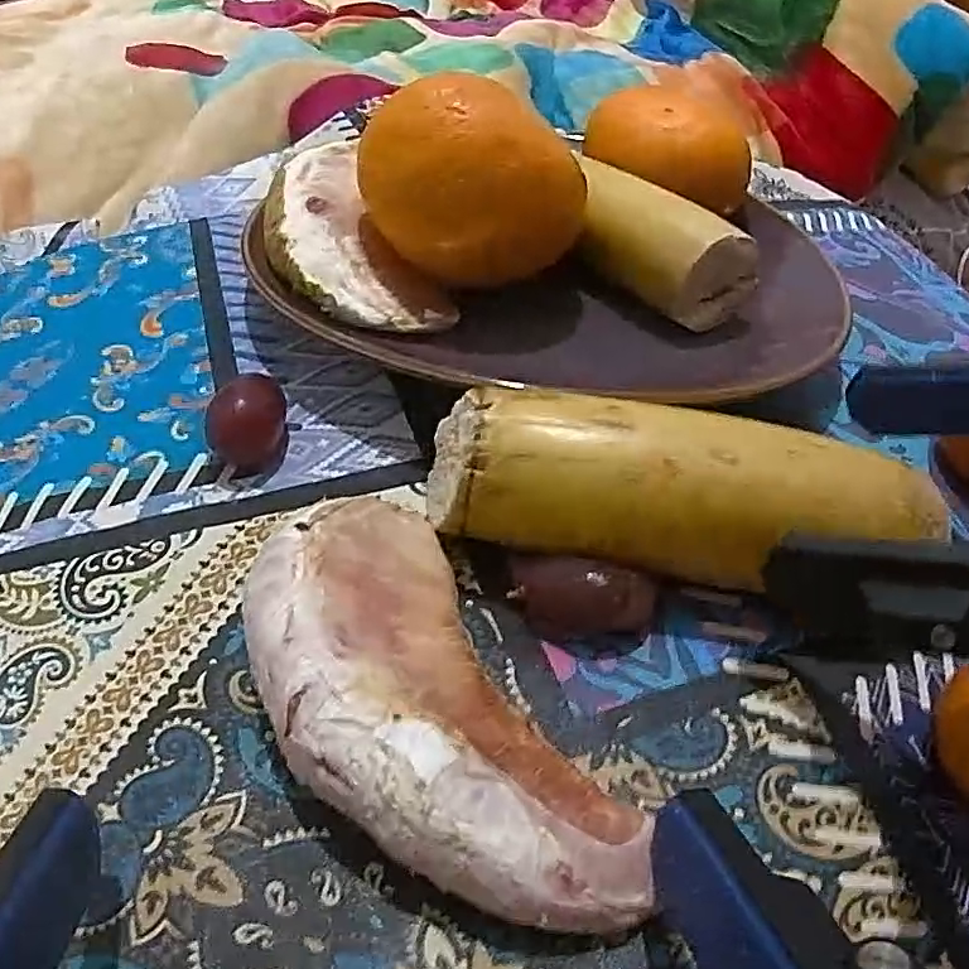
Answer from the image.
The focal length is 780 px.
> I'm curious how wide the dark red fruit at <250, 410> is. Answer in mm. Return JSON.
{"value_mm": 19}
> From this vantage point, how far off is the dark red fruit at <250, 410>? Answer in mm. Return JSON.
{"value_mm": 178}
